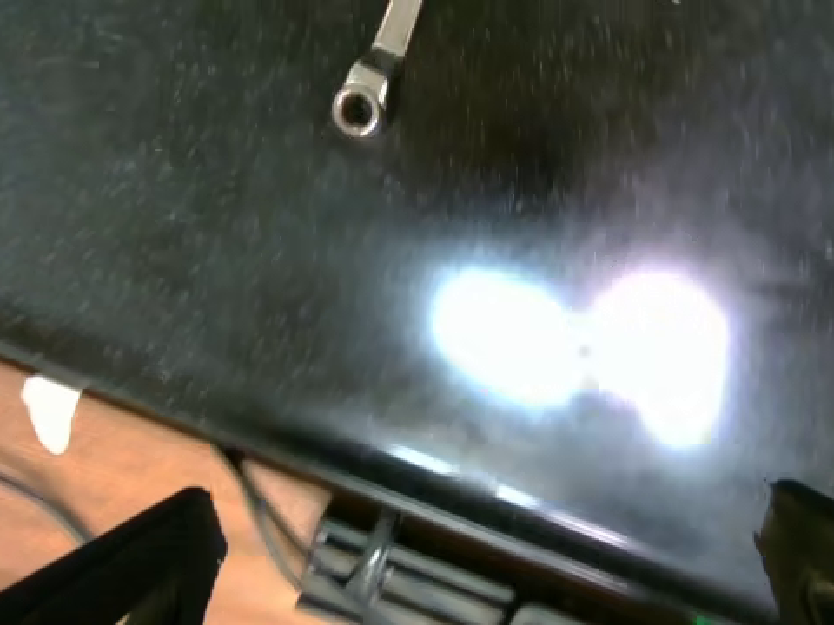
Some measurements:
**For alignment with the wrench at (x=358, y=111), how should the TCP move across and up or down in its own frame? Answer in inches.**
left 2.2, then up 1.9

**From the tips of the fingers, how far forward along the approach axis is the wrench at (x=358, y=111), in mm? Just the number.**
155

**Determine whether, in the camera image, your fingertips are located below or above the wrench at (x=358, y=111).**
below

